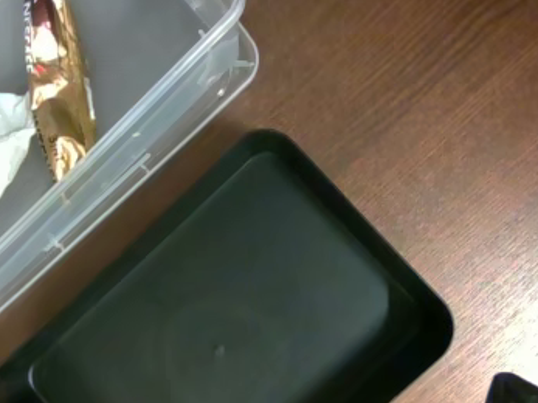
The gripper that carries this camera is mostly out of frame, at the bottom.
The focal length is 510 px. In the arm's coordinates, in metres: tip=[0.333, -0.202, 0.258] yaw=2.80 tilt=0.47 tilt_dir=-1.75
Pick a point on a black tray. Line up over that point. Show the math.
Black tray: at (256, 327)
Spot straight below the gripper: (272, 275)
Gap right in the picture ≈ -0.010 m
Gap up in the picture ≈ -0.037 m
Picture right, in the arm's axes = (cos(yaw), sin(yaw)) = (cos(2.80), sin(2.80)) = (-0.942, 0.335)
Picture up, in the arm's axes = (-sin(yaw), cos(yaw)) = (-0.335, -0.942)
Move = gap right × picture right + gap up × picture up = -0.010 × (-0.942, 0.335) + (-0.037) × (-0.335, -0.942) = (0.022, 0.032) m
Target = tip + move = (0.333, -0.202) + (0.022, 0.032) = (0.355, -0.170) m
Length of the move = √(0.022² + 0.032²) = 0.039 m
Lined up before the move (within 0.02 m)? 0.039 ≥ 0.02, so no
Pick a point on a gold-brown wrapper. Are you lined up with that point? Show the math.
Gold-brown wrapper: at (61, 103)
Spot straight below the gripper: (272, 275)
Gap right in the picture ≈ -0.140 m
Gap up in the picture ≈ 0.116 m
Picture right, in the arm's axes = (cos(yaw), sin(yaw)) = (cos(2.80), sin(2.80)) = (-0.942, 0.335)
Picture up, in the arm's axes = (-sin(yaw), cos(yaw)) = (-0.335, -0.942)
Move = gap right × picture right + gap up × picture up = -0.140 × (-0.942, 0.335) + 0.116 × (-0.335, -0.942) = (0.093, -0.156) m
Target = tip + move = (0.333, -0.202) + (0.093, -0.156) = (0.426, -0.358) m
Length of the move = √(0.093² + (-0.156)²) = 0.182 m
Lined up (within 0.02 m)? 0.182 ≥ 0.02, so no
